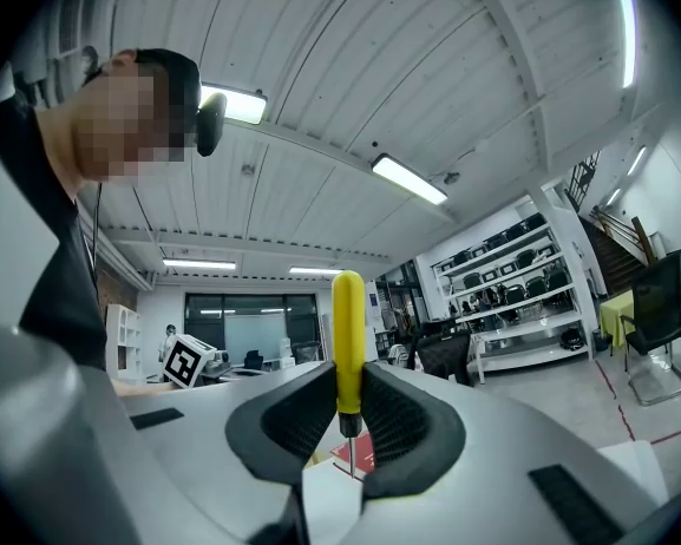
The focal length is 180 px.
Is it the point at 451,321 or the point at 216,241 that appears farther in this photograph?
the point at 216,241

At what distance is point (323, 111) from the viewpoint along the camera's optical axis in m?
1.23

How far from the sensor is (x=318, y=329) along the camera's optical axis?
207.99 inches

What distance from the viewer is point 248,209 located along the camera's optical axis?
219.2cm

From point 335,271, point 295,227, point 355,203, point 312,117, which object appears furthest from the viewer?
point 335,271

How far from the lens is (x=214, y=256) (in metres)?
3.09

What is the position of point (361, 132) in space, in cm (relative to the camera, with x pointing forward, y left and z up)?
(146.2, -19.2, 134.7)

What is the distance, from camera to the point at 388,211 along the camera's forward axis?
2.73 metres

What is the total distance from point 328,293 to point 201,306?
3597 millimetres

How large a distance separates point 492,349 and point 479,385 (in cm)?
108.3

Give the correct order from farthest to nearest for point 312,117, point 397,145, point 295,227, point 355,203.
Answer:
point 295,227 → point 355,203 → point 397,145 → point 312,117

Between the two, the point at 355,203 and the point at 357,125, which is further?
the point at 355,203

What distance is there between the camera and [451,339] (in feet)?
4.39

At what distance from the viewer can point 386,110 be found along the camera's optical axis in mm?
1251

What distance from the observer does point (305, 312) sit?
5301 mm

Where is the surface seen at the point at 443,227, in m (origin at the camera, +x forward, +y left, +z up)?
(3.241, -2.064, 0.927)

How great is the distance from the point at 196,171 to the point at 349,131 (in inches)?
64.06

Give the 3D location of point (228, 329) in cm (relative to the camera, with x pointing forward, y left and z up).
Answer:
(402.4, 284.6, -143.6)

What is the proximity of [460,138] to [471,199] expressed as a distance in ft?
4.67

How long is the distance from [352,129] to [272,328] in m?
4.75

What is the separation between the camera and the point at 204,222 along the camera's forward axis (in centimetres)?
219.2

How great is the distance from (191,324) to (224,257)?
213.5 centimetres

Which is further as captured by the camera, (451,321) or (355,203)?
(355,203)
